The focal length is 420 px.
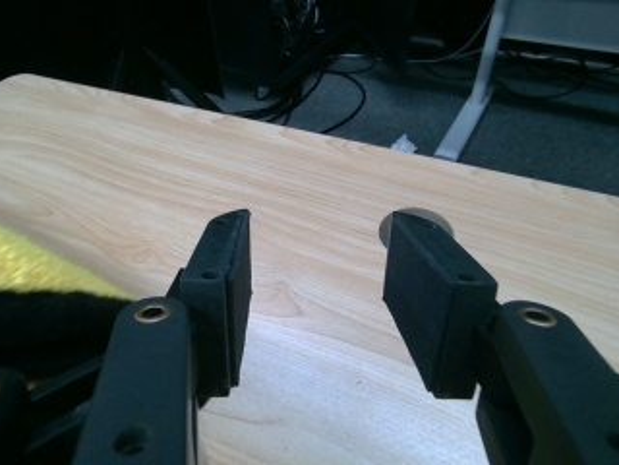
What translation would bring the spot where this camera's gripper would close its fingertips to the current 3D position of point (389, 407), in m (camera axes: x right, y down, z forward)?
(0.038, 0.082, 0.102)

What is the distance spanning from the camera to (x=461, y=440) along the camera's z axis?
0.202m

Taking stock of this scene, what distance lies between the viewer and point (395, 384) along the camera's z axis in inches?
8.76

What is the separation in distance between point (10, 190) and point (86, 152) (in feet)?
0.240

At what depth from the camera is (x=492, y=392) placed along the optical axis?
72mm

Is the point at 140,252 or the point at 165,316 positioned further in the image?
the point at 140,252

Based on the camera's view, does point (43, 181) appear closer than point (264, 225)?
No

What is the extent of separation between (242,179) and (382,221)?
120 mm

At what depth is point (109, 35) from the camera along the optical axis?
127.4cm

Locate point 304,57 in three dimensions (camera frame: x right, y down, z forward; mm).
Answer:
(-21, -679, 1627)

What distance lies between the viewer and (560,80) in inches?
62.05

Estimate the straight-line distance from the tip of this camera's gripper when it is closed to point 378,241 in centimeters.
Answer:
18.3

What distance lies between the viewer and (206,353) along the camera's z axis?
7.6 cm

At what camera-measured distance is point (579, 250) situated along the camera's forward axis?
27.4 cm

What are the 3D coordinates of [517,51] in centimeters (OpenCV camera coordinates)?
(79.8, -69.7, 165.7)

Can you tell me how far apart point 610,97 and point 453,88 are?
1.656ft

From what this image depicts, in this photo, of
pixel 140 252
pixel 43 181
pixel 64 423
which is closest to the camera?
pixel 64 423

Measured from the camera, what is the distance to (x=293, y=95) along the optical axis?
1627mm

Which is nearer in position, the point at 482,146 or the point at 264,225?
the point at 264,225

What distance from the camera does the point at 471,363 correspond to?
0.258 feet

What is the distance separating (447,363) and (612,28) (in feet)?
4.906

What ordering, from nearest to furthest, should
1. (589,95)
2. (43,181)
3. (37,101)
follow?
(43,181)
(37,101)
(589,95)

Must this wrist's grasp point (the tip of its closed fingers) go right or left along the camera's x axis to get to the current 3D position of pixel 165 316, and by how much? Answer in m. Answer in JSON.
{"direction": "left", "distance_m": 0.026}

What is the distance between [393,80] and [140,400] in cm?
176.6

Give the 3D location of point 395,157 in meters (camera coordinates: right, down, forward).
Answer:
(0.070, -0.061, 0.350)

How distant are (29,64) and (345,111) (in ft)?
3.244

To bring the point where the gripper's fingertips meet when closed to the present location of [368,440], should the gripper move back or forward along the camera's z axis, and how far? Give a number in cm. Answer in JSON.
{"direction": "forward", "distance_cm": 9.1}
